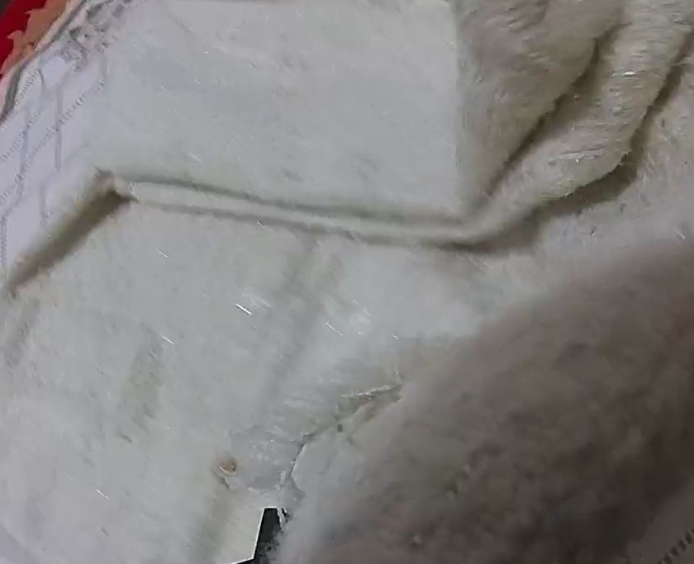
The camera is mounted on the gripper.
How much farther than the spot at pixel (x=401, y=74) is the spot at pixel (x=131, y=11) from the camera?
174 mm
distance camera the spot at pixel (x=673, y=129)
213 mm
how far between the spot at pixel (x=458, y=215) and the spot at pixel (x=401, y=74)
109 mm
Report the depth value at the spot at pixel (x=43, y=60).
486 mm
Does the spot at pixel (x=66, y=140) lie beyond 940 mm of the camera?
No
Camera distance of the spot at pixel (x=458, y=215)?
235 mm
